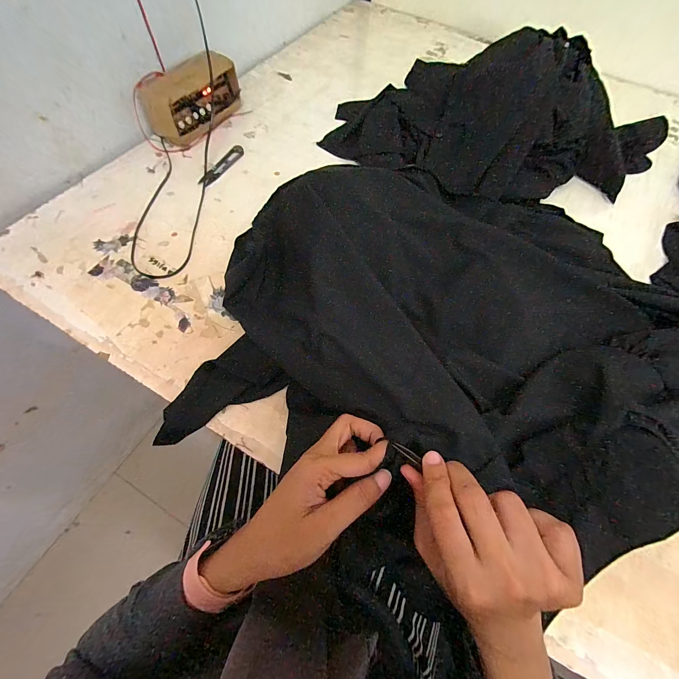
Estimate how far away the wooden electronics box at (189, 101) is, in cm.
57.0
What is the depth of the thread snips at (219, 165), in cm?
55.2
